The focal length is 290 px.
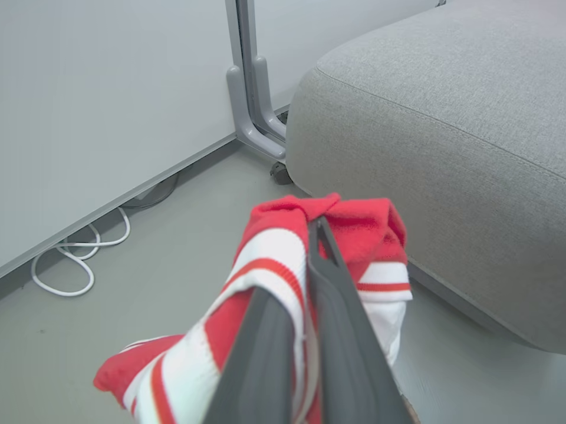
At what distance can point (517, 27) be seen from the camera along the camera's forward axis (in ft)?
1.433

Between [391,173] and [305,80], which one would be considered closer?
[391,173]

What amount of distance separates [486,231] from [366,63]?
0.278m

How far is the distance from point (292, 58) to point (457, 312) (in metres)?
0.719

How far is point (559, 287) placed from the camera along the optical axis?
282 mm

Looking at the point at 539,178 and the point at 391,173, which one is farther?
the point at 391,173

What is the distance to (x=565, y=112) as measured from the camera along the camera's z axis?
282mm

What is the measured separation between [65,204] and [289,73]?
0.601 m

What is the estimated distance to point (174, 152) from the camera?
0.659m

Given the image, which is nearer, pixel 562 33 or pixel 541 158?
pixel 541 158

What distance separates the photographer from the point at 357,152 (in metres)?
0.402

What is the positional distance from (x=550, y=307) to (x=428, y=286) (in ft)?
0.560

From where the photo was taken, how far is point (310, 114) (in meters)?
0.448

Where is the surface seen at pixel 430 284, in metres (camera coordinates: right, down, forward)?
(0.241, 0.119, 0.451)

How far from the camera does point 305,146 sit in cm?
48.6

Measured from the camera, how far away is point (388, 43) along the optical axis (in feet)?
1.395

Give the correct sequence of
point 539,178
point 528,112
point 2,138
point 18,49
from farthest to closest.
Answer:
1. point 2,138
2. point 18,49
3. point 528,112
4. point 539,178

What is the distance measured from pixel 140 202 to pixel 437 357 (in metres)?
0.692

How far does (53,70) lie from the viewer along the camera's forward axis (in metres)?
0.433

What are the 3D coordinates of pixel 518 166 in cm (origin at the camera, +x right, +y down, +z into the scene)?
(24.8, -4.8, 27.5)

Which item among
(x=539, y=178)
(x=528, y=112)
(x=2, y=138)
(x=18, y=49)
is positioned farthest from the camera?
(x=2, y=138)

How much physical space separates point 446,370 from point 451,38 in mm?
534

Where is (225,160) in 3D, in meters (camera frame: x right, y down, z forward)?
(-0.155, -0.143, 0.811)
